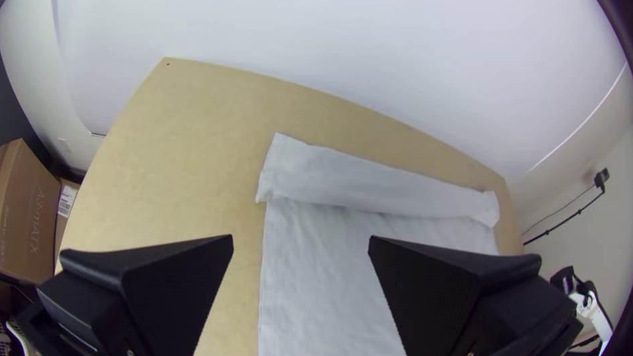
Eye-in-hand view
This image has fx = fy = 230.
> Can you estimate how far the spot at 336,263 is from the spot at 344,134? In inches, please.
9.8 inches
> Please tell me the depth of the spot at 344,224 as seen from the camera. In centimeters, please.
34.3 centimeters
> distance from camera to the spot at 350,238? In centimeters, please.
33.5 centimeters
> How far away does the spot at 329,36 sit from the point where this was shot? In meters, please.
0.393 meters
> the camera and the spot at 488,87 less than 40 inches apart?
yes
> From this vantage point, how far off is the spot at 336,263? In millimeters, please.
307 millimeters
